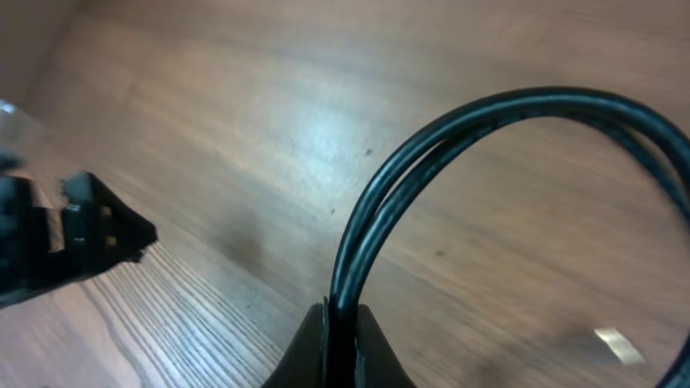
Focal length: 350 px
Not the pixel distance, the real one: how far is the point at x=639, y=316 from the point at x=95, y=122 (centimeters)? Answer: It comes to 65.5 centimeters.
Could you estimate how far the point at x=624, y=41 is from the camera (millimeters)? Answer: Roughly 275 millimeters from the viewpoint.
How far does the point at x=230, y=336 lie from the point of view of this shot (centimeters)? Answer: About 34.2 centimeters from the camera.
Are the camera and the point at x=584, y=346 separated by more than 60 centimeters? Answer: No
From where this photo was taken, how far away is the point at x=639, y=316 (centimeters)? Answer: 23.1 centimeters.
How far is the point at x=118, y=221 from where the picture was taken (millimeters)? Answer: It's about 240 millimeters away.
